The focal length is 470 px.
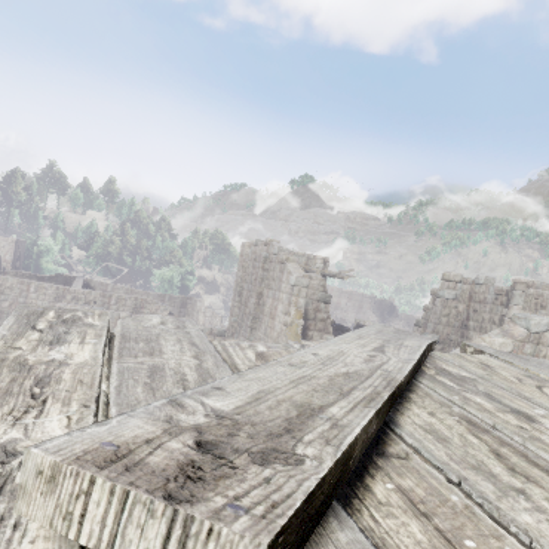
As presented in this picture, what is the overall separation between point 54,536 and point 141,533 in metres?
0.37

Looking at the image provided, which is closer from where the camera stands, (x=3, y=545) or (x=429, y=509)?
(x=3, y=545)

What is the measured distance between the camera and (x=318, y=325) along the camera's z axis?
22.4m

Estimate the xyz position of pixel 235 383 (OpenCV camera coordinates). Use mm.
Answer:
(-139, 403, 1684)

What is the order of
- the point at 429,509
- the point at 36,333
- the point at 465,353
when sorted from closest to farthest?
the point at 429,509
the point at 36,333
the point at 465,353

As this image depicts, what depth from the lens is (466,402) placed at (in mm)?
2563

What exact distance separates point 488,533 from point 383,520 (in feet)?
1.07

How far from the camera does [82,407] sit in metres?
1.77

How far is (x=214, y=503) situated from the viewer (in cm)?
84

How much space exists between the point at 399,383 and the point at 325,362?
0.37 metres

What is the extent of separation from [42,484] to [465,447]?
5.50 ft

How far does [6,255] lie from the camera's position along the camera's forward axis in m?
58.1

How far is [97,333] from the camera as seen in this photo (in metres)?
2.80

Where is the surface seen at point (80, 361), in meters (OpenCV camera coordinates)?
(-0.93, 0.44, 2.29)

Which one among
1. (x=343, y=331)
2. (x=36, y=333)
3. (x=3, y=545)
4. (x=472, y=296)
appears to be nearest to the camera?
(x=3, y=545)

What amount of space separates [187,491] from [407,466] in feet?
3.66

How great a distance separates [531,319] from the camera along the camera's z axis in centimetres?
1439

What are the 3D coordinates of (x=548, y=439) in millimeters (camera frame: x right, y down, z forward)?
(1312, 803, 2174)

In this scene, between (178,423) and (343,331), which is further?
(343,331)

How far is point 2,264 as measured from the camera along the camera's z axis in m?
58.0

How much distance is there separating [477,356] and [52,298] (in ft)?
106

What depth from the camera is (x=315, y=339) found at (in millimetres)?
22381

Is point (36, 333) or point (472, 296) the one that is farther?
point (472, 296)
